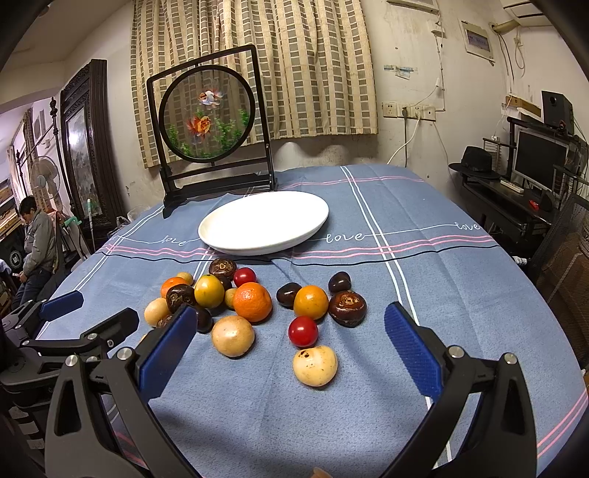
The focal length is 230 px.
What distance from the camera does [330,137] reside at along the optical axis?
3.793ft

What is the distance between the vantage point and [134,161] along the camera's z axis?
1288mm

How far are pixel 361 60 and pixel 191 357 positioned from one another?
1274 mm

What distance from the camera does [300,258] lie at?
35.3 cm

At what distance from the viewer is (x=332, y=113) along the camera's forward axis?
0.95 meters

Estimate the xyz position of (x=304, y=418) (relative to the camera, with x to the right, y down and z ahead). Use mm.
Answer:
(10, 147, 143)

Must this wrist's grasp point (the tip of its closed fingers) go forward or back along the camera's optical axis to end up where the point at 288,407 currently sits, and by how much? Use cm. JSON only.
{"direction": "forward", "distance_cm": 2.5}

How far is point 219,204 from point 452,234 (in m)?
0.55

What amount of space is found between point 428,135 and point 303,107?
29.46 inches

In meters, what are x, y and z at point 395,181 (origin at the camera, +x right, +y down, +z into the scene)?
(0.290, -0.165, 0.569)

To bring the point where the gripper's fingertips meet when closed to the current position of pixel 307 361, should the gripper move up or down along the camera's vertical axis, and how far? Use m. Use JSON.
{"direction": "down", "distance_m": 0.063}

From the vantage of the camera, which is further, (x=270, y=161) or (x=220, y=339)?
(x=270, y=161)

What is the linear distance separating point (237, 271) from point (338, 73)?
104.4 cm

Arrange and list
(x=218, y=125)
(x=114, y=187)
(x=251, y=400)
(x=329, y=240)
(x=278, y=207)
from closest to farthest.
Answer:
(x=251, y=400), (x=329, y=240), (x=278, y=207), (x=218, y=125), (x=114, y=187)

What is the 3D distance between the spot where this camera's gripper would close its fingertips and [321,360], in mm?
76

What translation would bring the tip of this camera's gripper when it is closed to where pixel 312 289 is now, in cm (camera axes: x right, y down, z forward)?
(2.1, 1.6, 10.6)

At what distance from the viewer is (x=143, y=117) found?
1.08 meters

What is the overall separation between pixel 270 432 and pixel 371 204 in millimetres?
443

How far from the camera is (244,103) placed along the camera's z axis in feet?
1.76

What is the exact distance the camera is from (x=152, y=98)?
499mm

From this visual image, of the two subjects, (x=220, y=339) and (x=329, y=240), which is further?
(x=329, y=240)

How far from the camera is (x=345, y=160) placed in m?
1.21

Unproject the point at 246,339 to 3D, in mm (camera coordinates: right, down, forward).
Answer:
(-45, 99, 207)

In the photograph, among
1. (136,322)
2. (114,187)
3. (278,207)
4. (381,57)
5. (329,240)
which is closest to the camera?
(136,322)

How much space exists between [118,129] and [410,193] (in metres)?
1.86

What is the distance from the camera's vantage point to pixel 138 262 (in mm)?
390
